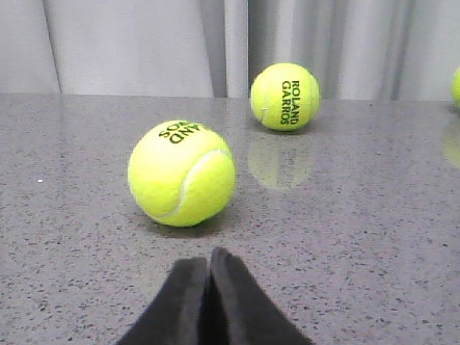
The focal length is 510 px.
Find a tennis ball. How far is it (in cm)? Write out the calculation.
Location: (182, 171)
Endpoints: (134, 196), (228, 148)
Span in pixels = √((228 - 134)² + (196 - 148)²) = 106 px
Real span ≈ 6.5 cm
Distance from the camera = focal length × real span / span in pixels = 510 × 6.5 / 106 = 31.3 cm
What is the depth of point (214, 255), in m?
0.120
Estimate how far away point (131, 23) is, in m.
0.617
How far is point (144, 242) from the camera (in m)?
0.312
